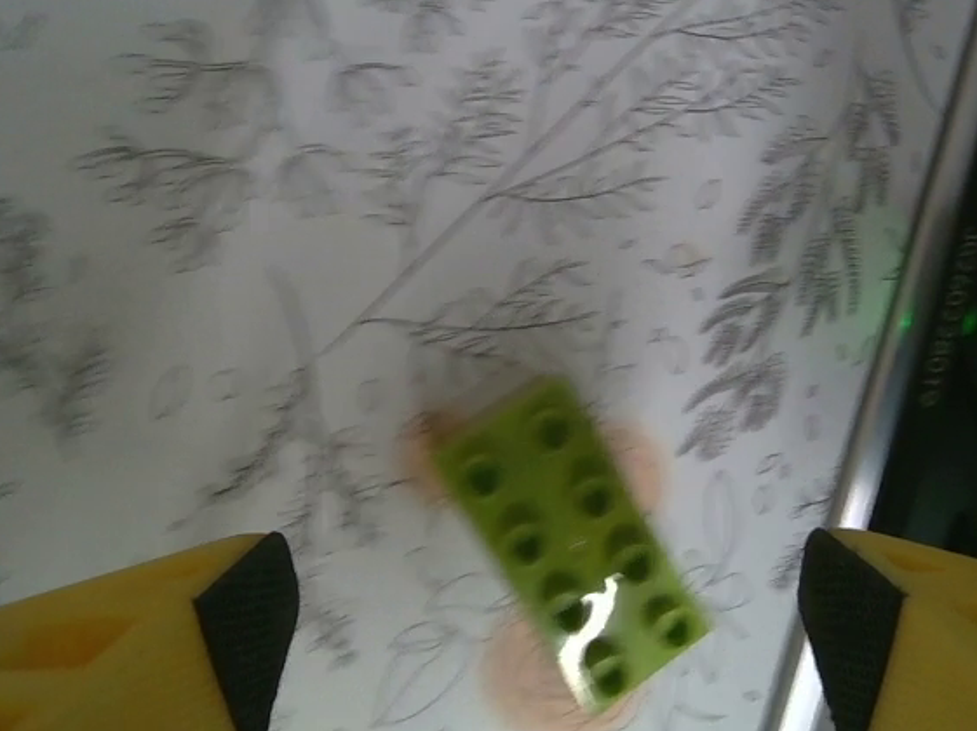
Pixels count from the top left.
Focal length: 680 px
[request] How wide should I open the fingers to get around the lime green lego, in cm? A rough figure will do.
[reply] Approximately 3 centimeters
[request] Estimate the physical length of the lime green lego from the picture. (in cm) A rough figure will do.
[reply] Approximately 6 centimeters
